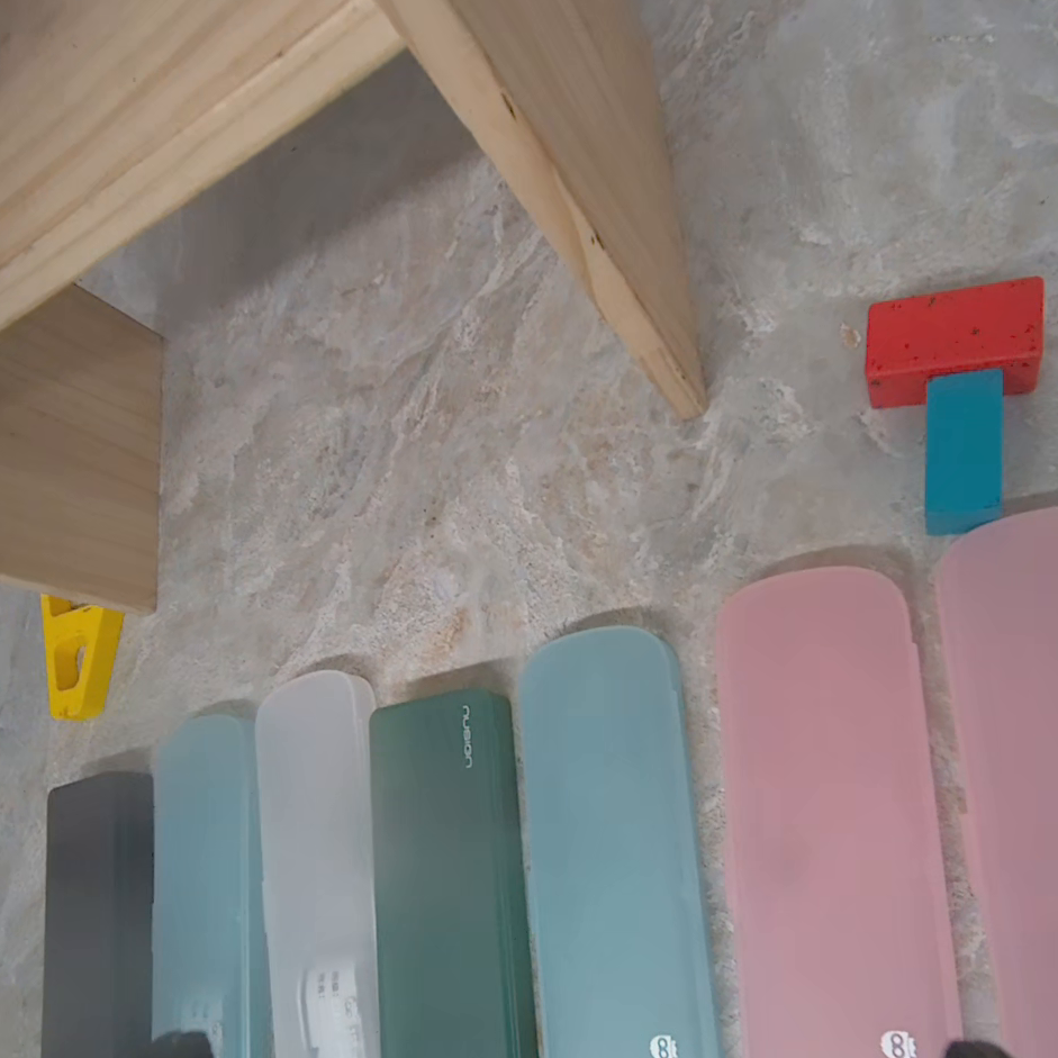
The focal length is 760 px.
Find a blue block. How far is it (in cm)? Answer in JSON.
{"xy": [959, 395], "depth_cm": 28.0}
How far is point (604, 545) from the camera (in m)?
0.366
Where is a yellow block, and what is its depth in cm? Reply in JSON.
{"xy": [82, 630], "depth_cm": 52.6}
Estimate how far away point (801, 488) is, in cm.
32.7
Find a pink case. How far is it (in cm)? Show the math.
Pixel: (832, 835)
Edge pixels: (732, 912), (946, 893)
Size in the image = √((946 - 732)² + (912 - 893)²) = 215 px
Physical size ≈ 8.0 cm
Distance from the camera = focal length × physical size / size in the image = 760 × 8.0 / 215 = 28.3 cm
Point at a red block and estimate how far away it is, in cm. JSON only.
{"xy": [959, 329], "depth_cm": 27.9}
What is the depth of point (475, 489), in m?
0.407
